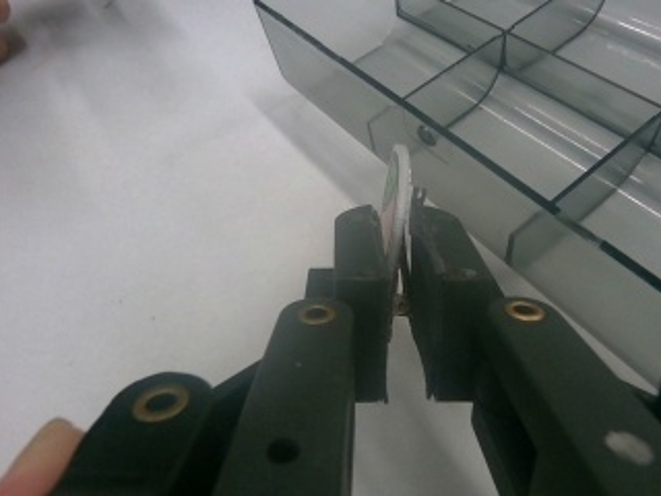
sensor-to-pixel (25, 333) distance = 159 millimetres
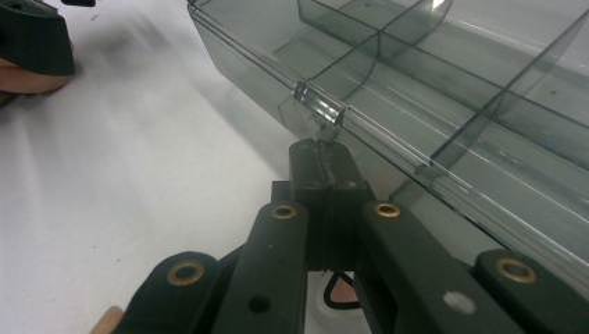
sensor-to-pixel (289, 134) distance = 147 millimetres
